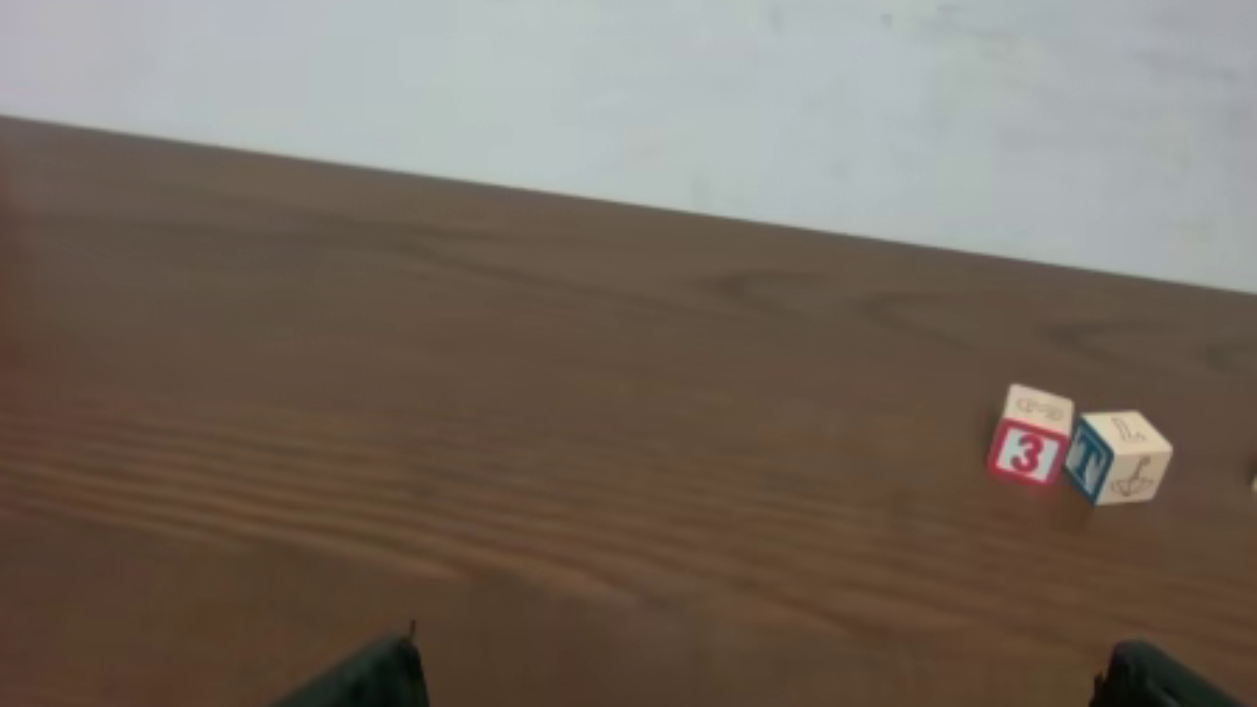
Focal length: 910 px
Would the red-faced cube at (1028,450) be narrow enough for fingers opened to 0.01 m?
No
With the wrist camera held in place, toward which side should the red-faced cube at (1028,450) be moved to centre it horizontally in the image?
Left
